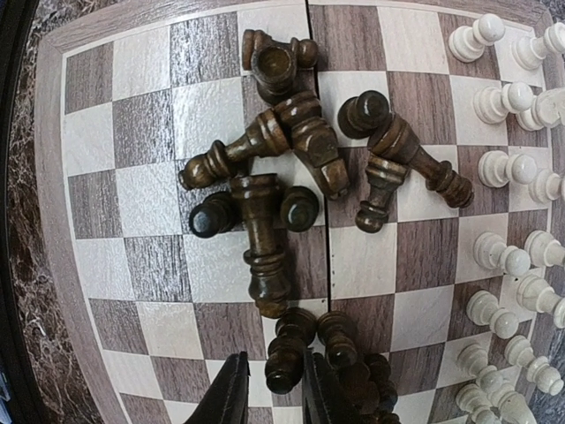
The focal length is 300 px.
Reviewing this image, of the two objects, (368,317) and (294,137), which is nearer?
(294,137)

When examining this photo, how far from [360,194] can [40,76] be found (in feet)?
0.559

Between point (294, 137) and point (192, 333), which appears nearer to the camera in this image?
point (294, 137)

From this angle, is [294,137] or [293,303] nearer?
[294,137]

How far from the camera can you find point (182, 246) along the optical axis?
0.400 ft

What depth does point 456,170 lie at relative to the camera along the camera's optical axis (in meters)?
0.110

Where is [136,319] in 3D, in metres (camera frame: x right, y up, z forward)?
(-0.066, -0.051, 0.129)

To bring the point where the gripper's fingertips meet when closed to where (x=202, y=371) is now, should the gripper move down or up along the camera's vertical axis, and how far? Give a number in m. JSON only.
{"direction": "down", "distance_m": 0.025}

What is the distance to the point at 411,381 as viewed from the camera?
0.410 ft

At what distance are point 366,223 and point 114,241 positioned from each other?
0.108 metres

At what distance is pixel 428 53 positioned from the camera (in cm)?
10.4

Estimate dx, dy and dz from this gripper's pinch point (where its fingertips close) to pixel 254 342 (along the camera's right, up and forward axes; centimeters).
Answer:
(-0.9, -0.5, 3.2)

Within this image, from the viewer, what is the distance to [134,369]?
134mm

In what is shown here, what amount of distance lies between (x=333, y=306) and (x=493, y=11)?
0.161 meters

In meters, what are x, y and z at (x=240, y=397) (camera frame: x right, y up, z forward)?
(-0.009, -0.049, 0.070)

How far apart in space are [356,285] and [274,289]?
3.6 cm

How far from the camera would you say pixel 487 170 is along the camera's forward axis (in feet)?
0.338

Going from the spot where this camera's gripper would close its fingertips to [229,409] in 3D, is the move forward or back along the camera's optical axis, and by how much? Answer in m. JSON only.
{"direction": "back", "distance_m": 0.032}

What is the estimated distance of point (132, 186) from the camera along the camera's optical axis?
0.393 feet

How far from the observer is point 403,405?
0.418 ft

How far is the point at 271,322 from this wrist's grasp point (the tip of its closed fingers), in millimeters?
31

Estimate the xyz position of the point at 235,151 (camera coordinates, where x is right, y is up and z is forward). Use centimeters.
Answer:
(-1.3, 2.1, 10.1)

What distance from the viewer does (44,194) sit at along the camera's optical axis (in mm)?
124

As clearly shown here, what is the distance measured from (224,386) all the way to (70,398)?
21.2 centimetres
